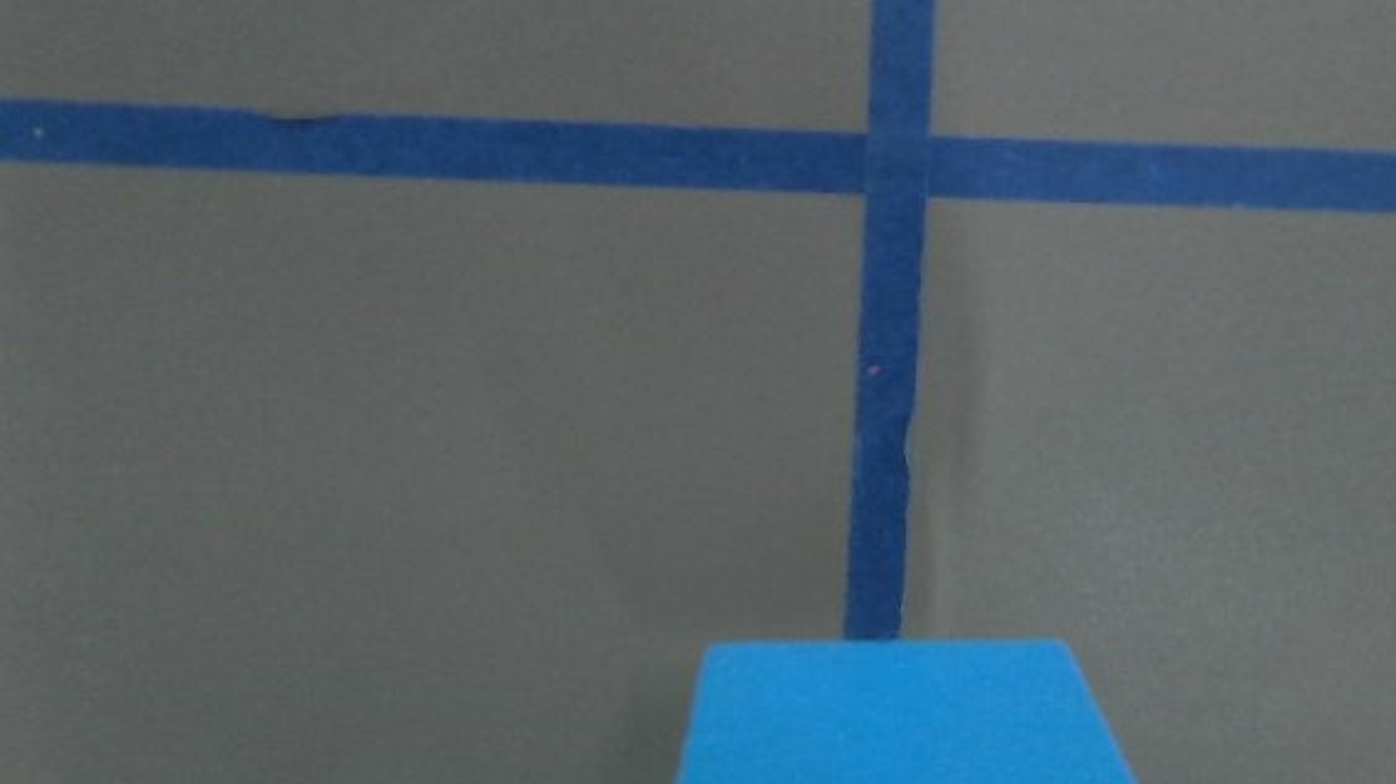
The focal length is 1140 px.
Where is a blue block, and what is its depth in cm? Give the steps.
Pixel: (855, 770)
Opposite edges: (681, 774), (1127, 774)
Span in pixels = 1127 - 681 = 446 px
Actual span: about 5.0 cm
Distance from the camera = focal length * actual span / span in pixels = 1140 * 5.0 / 446 = 12.8 cm
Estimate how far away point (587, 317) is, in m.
0.188
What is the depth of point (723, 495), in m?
0.193
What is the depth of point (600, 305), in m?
0.187
